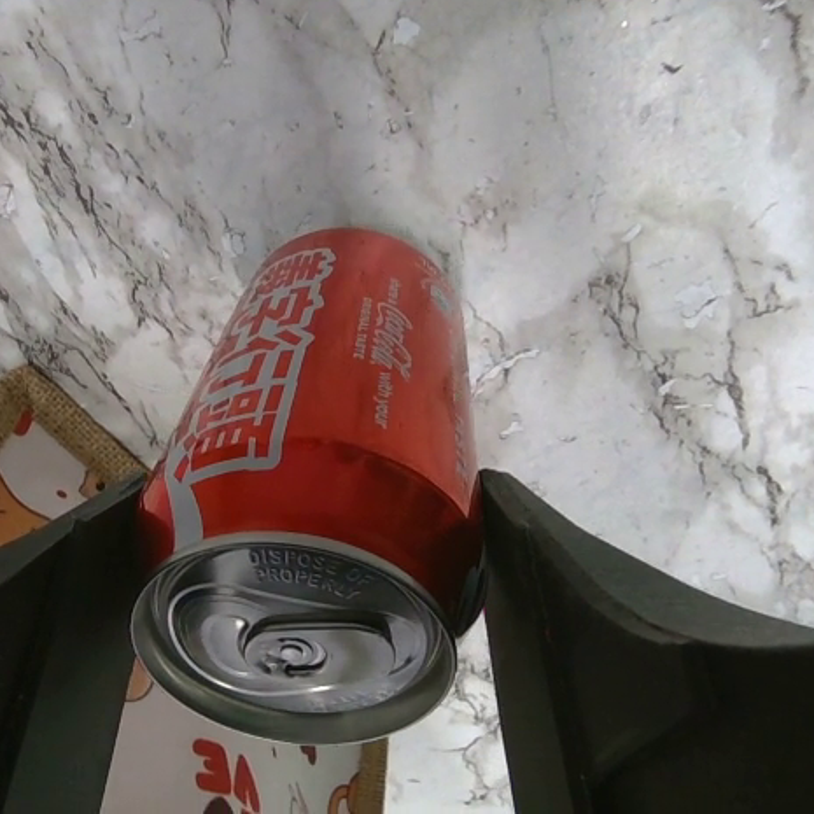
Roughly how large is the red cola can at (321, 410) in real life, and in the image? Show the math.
Real span ≈ 12.0 cm
Edges: (296, 741), (335, 229)
Apparent span = sqrt((335 - 296)^2 + (741 - 229)^2) = 513 px
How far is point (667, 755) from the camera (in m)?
0.061
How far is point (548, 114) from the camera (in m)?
0.177
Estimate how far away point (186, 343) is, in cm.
22.2
